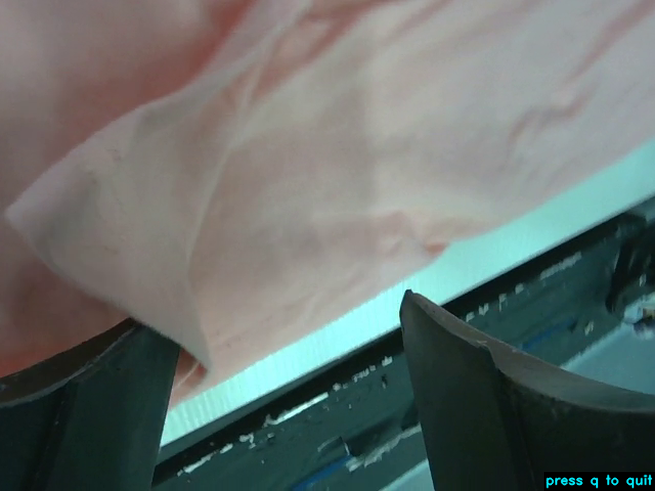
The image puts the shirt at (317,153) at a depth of 167 millimeters.
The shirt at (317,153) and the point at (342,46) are 38 millimeters apart.
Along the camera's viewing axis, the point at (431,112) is 188 millimeters out.
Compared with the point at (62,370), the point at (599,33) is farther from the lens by 145 millimeters.
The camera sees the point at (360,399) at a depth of 249 millimeters.
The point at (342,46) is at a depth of 154 millimeters.
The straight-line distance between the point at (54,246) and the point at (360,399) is 181 millimeters.
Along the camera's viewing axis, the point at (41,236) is 122 millimeters out.
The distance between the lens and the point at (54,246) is 123 millimeters.
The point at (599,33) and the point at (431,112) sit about 108 millimeters from each other.
